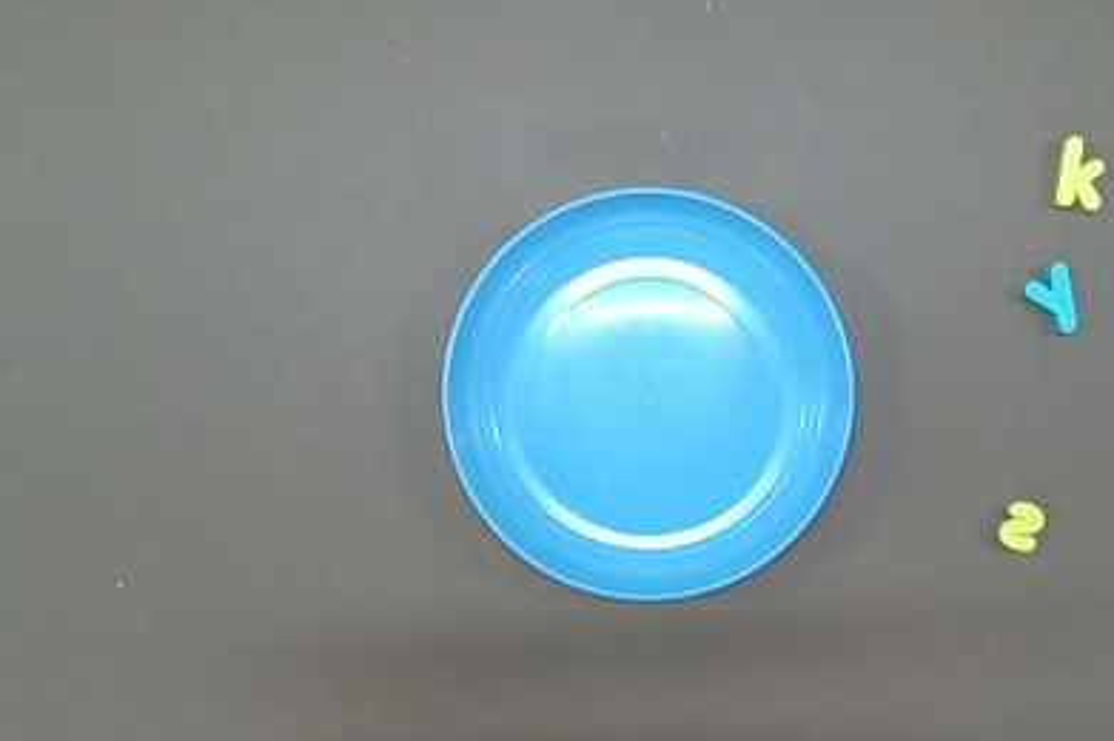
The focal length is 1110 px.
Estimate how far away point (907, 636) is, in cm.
56.8
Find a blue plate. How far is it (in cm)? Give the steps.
Pixel: (651, 383)
Edge pixels: (649, 189), (649, 599)
Span in pixels = 599 − 189 = 410 px
Real span ≈ 19.8 cm
Depth = focal length × real span ÷ span in pixels = 1110 × 19.8 ÷ 410 = 53.6 cm
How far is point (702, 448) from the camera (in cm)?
55.0
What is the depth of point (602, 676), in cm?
57.2
